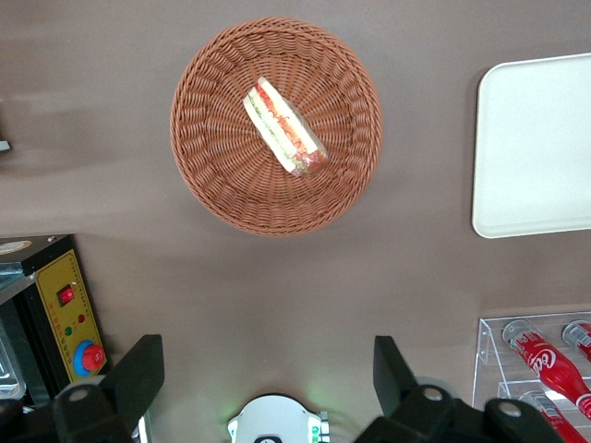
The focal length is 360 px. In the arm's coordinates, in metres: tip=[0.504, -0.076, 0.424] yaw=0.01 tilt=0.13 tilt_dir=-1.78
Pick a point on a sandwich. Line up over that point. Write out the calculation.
Sandwich: pixel (283, 125)
Spot straight below the gripper: (295, 182)
Error right in the image ≈ -0.012 m
Error up in the image ≈ 0.087 m
Image right, in the arm's axes = (cos(yaw), sin(yaw)) = (cos(0.01), sin(0.01)) = (1.000, 0.010)
Image up, in the arm's axes = (-sin(yaw), cos(yaw)) = (-0.010, 1.000)
Move = error right × image right + error up × image up = -0.012 × (1.000, 0.010) + 0.087 × (-0.010, 1.000) = (-0.013, 0.087) m
Target = tip + move = (0.504, -0.076) + (-0.013, 0.087) = (0.491, 0.011) m
Distance to move = √((-0.013)² + 0.087²) = 0.088 m
Lined up before moving (within 0.02 m)? 0.088 ≥ 0.02, so no
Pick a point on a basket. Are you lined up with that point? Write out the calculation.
Basket: pixel (199, 166)
Spot straight below the gripper: (295, 182)
Error right in the image ≈ -0.143 m
Error up in the image ≈ 0.029 m
Image right, in the arm's axes = (cos(yaw), sin(yaw)) = (cos(0.01), sin(0.01)) = (1.000, 0.010)
Image up, in the arm's axes = (-sin(yaw), cos(yaw)) = (-0.010, 1.000)
Move = error right × image right + error up × image up = -0.143 × (1.000, 0.010) + 0.029 × (-0.010, 1.000) = (-0.143, 0.028) m
Target = tip + move = (0.504, -0.076) + (-0.143, 0.028) = (0.361, -0.048) m
Distance to move = √((-0.143)² + 0.028²) = 0.146 m
Lined up (within 0.02 m)? 0.146 ≥ 0.02, so no
